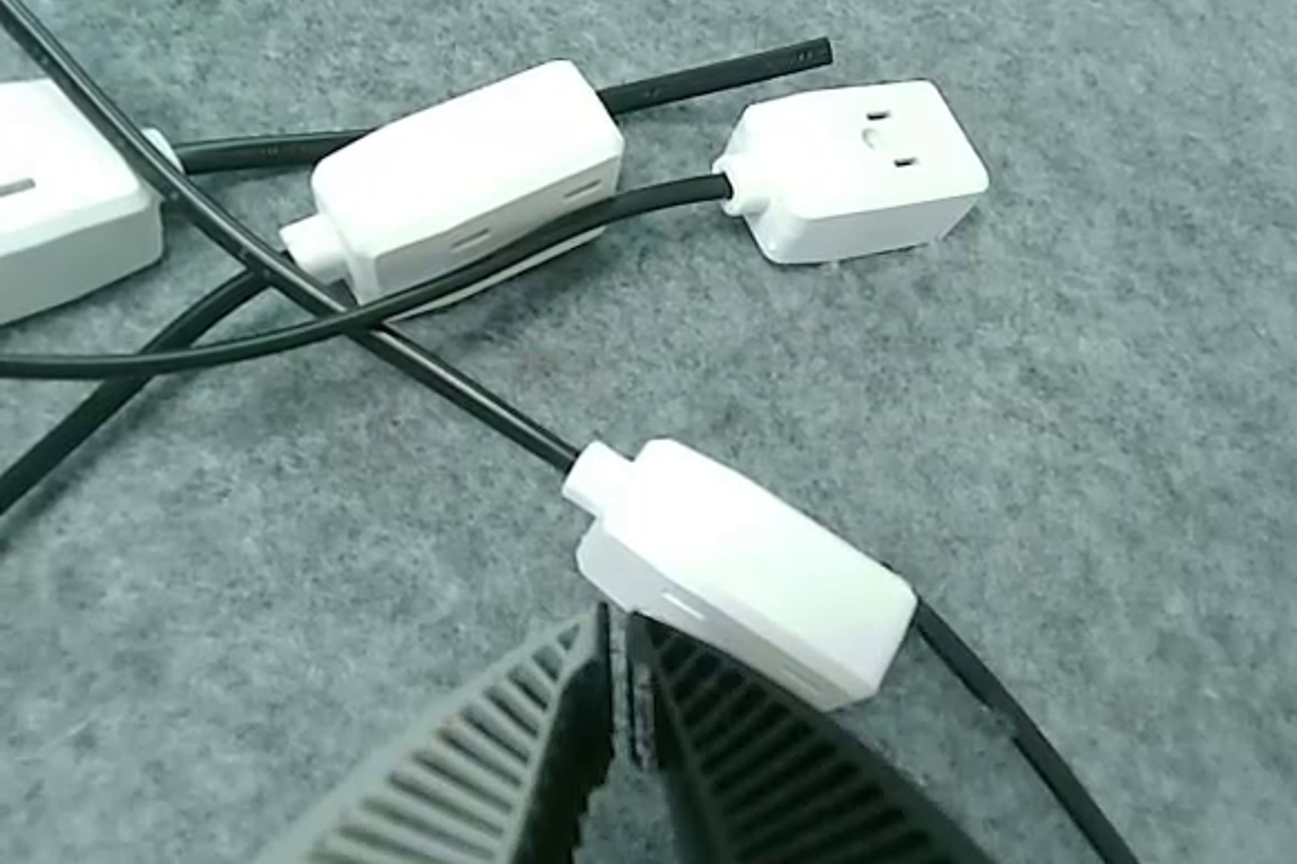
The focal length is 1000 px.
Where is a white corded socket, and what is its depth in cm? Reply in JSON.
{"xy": [469, 173], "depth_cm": 16.3}
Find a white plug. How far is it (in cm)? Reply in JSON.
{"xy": [856, 170], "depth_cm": 19.7}
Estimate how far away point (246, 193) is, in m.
0.181
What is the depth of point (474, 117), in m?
0.167
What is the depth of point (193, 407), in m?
0.165
